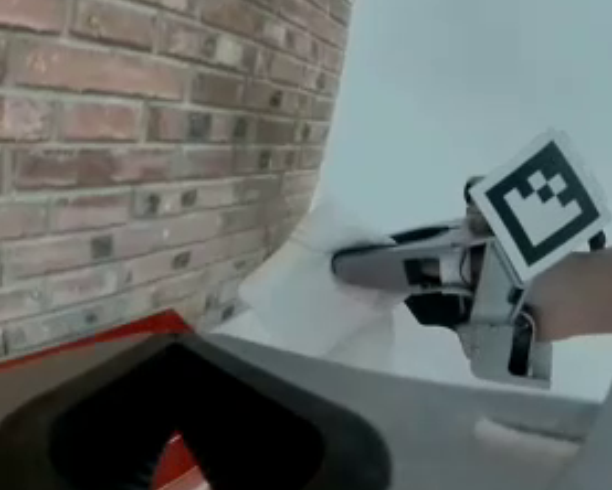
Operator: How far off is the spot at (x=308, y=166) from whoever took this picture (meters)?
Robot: ~0.808 meters.
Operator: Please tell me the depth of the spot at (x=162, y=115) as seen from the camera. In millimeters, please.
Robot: ~387 millimeters.
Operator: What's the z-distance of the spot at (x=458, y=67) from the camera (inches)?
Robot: ~27.5 inches.
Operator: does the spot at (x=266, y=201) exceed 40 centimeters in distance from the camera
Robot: Yes.
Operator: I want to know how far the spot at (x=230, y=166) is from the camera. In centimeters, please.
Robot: ~55.8 centimeters.
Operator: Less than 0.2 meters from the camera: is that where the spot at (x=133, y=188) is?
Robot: No.
